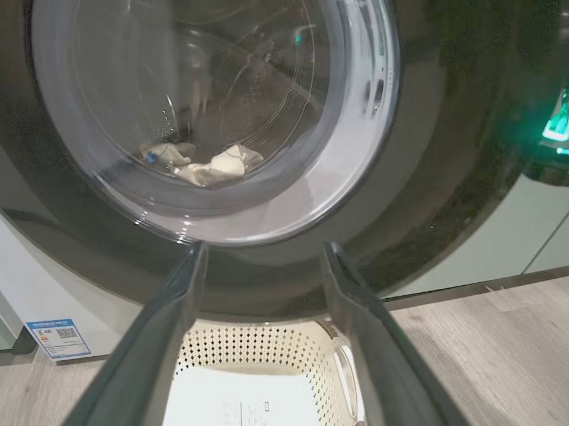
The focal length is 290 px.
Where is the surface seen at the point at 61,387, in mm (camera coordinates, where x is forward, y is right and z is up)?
(486, -405, -320)

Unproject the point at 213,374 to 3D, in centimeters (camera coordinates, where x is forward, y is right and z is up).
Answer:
(51.4, -12.9, -29.1)

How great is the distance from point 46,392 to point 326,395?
0.494 meters

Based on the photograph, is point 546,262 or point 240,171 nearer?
point 240,171

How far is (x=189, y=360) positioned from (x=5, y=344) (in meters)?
0.309

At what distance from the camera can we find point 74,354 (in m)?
0.485

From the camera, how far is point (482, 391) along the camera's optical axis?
560mm

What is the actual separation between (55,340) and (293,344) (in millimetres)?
404

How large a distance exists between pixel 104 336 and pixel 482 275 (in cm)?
79.0

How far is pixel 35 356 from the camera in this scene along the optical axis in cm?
52.6

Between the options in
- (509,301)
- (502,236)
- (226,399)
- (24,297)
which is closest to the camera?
(24,297)

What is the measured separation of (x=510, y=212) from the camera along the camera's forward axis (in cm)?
57.0

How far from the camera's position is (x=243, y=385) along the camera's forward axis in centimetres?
50.6

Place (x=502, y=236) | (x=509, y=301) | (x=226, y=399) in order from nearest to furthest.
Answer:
(x=226, y=399), (x=502, y=236), (x=509, y=301)

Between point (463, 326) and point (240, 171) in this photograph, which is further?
point (463, 326)

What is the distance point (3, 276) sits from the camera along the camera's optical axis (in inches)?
14.05

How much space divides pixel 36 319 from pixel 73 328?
0.184 feet

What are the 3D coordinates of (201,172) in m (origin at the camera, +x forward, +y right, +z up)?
(0.435, -0.128, 0.061)

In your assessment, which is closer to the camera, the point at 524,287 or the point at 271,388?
the point at 271,388

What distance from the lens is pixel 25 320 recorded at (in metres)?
0.411

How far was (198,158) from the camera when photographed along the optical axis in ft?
1.418

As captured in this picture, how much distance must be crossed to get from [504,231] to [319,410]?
49.8cm

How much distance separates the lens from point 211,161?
438mm
